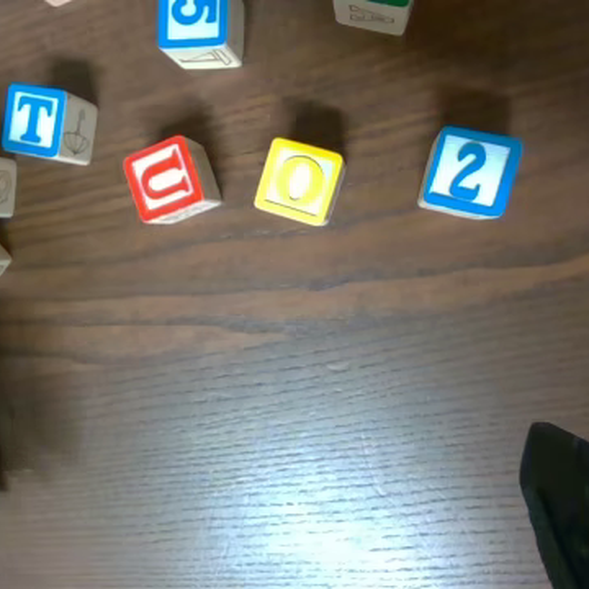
* **tool-frame move to the yellow block @ <300, 182>:** 24 mm to the right / 22 mm up / 143 mm forward
